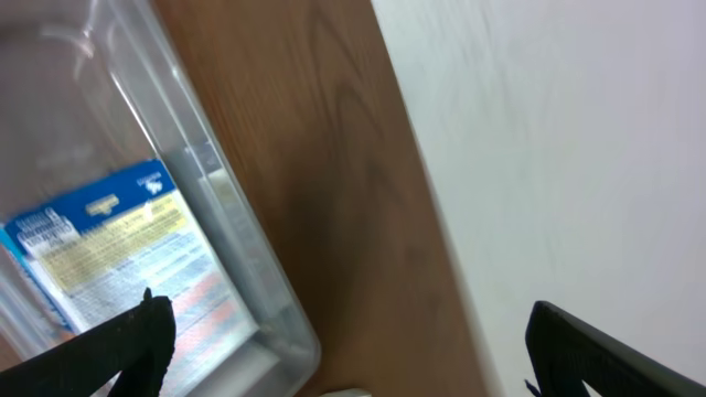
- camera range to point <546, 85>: 0.363 metres
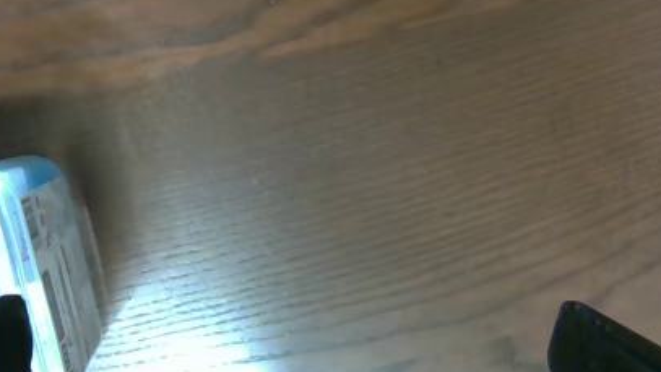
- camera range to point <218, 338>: 0.290 metres
